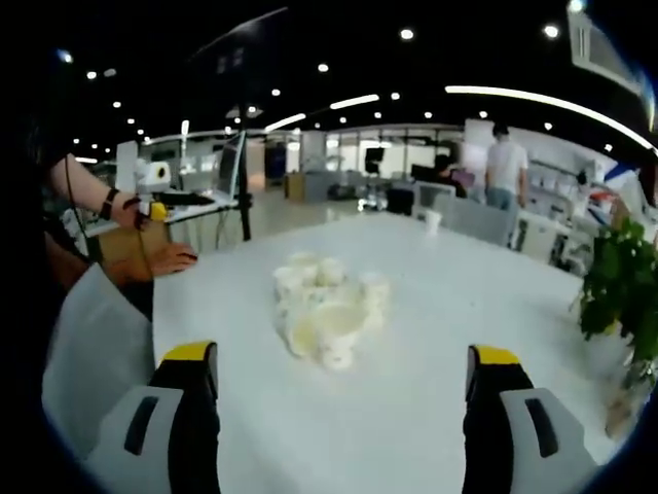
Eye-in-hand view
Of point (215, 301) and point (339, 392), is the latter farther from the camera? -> No.
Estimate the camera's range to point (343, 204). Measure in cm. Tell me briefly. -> Close to 532 cm.
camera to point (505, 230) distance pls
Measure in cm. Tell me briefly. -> Estimated at 81 cm.
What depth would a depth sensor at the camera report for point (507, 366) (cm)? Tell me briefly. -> 7 cm from the camera.
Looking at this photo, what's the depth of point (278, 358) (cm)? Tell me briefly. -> Point (278, 358) sits about 30 cm away.
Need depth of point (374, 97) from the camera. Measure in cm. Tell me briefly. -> The camera is 353 cm from point (374, 97).
